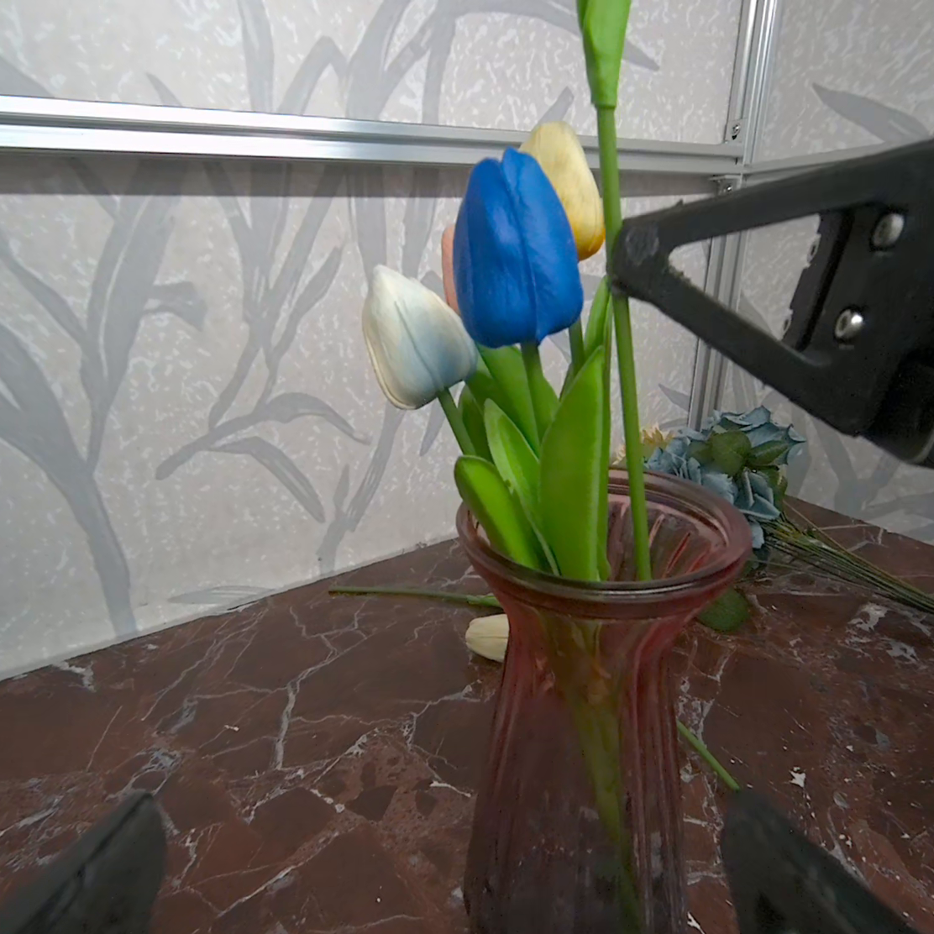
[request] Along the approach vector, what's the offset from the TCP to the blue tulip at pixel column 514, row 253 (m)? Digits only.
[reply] 0.075
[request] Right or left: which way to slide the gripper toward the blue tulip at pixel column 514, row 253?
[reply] right
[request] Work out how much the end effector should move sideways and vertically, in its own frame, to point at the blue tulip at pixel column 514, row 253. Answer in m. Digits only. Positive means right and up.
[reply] (0.016, 0.077)
